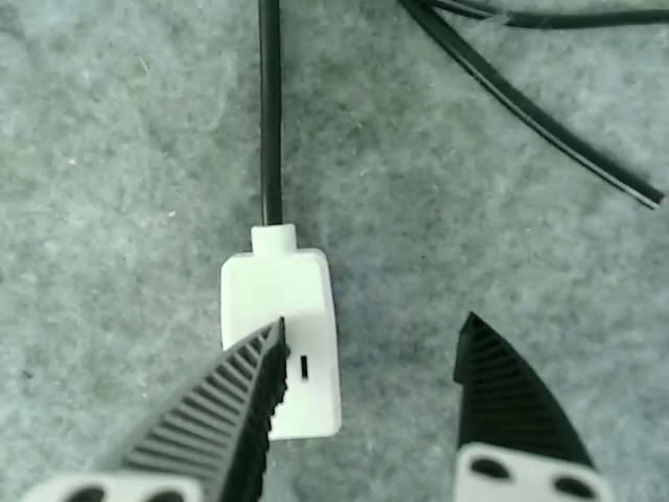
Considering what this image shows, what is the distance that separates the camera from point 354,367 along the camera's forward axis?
126 millimetres

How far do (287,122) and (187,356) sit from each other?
65 millimetres

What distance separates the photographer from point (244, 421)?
8.3 cm

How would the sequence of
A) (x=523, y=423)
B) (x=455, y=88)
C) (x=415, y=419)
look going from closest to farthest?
(x=523, y=423) → (x=455, y=88) → (x=415, y=419)

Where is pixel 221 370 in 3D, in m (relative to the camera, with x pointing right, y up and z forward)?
(-0.021, -0.025, 0.097)

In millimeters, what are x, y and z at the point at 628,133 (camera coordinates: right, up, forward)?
(68, 25, 107)

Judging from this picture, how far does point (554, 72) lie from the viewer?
0.103 meters

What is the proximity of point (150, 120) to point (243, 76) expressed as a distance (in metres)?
0.024

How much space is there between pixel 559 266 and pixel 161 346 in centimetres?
10.3

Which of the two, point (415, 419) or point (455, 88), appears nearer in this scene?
point (455, 88)

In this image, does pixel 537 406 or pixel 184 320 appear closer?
pixel 537 406

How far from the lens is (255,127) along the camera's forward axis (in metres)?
0.106

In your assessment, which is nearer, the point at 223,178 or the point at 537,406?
the point at 537,406

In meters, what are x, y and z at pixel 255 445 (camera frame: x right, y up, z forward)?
(-0.013, -0.037, 0.089)

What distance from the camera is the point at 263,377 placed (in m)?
0.098

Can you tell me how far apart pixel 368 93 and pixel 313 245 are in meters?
0.037

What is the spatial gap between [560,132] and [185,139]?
0.277 feet

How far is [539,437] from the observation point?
7.8 centimetres

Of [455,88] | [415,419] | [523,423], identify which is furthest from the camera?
[415,419]

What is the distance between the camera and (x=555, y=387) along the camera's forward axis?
13.0cm

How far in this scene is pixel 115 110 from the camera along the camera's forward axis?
107 mm

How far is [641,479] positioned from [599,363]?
4.7 centimetres

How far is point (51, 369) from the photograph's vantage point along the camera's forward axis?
0.125m
